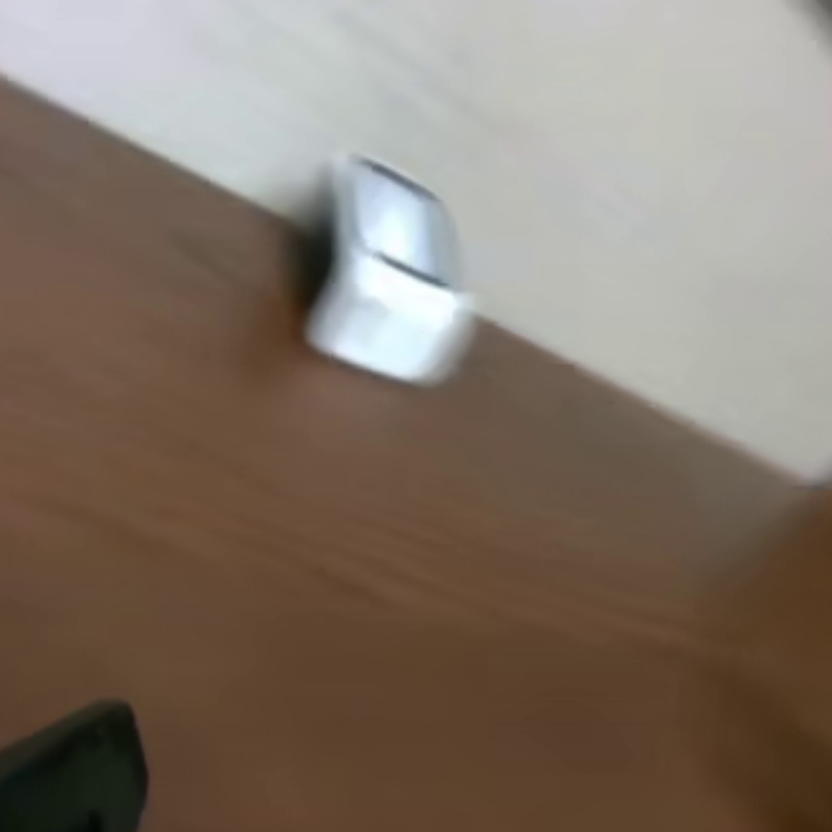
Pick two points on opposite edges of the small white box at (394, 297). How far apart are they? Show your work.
Real size ≈ 13.0 cm
Endpoints: (383, 372), (413, 180)
Size in pixels = √((413 - 383)² + (372 - 180)²) = 194 px
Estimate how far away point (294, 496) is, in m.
0.381
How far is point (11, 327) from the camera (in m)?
0.338
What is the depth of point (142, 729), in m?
0.256
